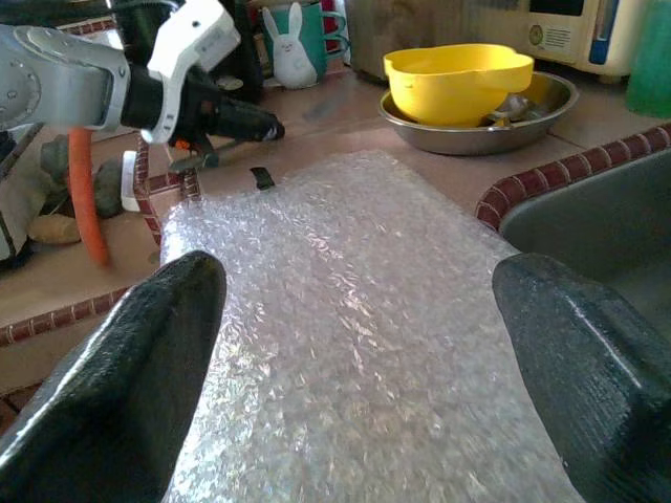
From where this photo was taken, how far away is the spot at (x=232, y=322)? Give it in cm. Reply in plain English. Maybe 20.1 cm.
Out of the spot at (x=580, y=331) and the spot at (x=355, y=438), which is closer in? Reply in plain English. Pretty sure it's the spot at (x=580, y=331).
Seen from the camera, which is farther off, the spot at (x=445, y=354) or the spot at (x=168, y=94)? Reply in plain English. The farther one is the spot at (x=168, y=94).
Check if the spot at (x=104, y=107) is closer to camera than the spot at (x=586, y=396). No.
